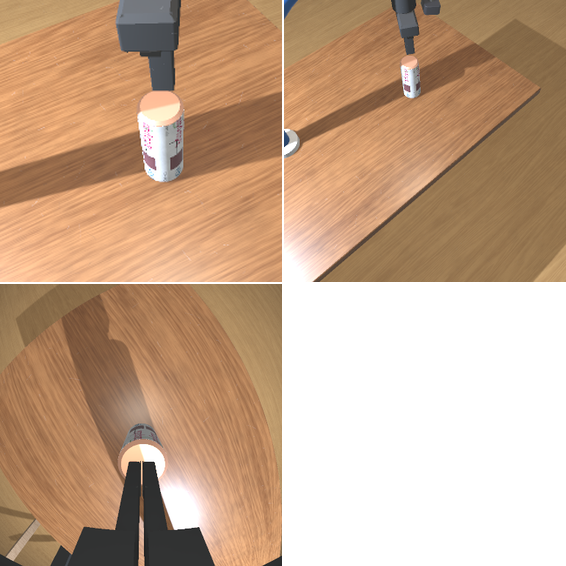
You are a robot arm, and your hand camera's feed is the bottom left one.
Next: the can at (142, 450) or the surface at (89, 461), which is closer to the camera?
The can at (142, 450).

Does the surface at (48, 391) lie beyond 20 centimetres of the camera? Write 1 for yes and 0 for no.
1

